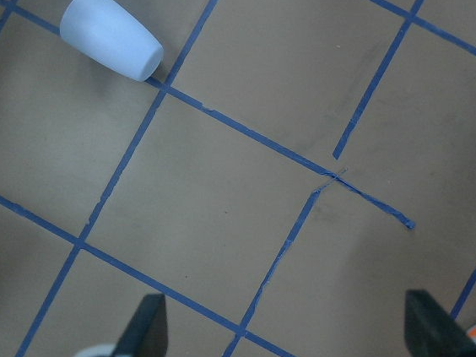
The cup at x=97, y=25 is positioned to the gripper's left.
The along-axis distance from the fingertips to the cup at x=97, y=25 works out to 318 millimetres.
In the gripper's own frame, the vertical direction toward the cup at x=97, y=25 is up.
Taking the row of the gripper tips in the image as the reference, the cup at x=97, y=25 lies above it.
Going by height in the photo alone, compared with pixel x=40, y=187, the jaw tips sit lower.
